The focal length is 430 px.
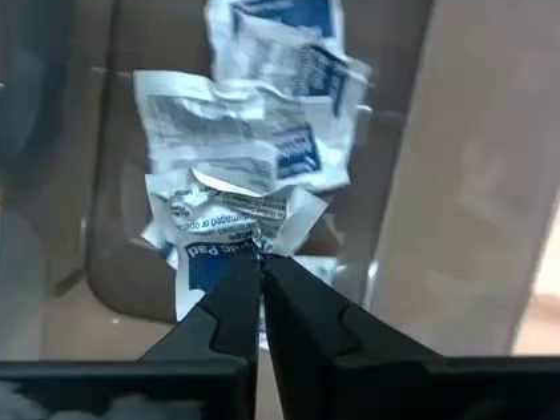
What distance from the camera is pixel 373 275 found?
19.0 centimetres

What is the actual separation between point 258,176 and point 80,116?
0.256ft

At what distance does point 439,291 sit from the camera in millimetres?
193

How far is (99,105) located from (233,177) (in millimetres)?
64

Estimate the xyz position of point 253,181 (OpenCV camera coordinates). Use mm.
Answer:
(-10, -11, 163)

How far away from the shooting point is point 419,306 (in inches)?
7.65

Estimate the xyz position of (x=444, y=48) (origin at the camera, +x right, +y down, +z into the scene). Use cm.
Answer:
(6.2, -6.2, 17.2)

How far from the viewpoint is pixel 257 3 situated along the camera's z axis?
0.16m

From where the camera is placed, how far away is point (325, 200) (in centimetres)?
18.0

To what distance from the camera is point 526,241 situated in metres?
0.19

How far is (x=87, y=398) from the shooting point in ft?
0.11

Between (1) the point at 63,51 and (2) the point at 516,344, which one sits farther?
(2) the point at 516,344

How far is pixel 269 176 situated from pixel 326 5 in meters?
0.07

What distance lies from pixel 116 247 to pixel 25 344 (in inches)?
2.46

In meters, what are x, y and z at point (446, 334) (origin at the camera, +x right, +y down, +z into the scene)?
(0.071, 0.053, 0.198)

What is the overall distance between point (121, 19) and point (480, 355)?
20.5cm

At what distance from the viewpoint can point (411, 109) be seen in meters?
0.18

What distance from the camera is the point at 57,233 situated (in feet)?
0.59

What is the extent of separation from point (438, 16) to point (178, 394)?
0.17 metres
